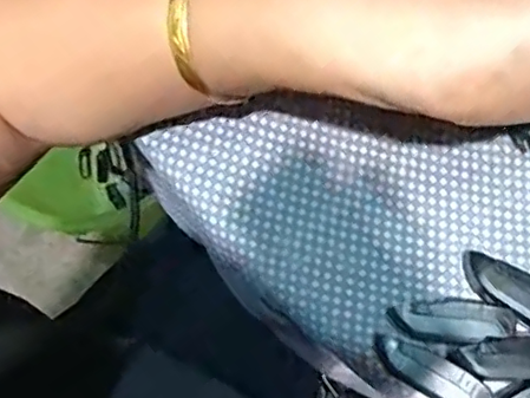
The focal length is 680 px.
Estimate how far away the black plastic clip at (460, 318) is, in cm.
29.7
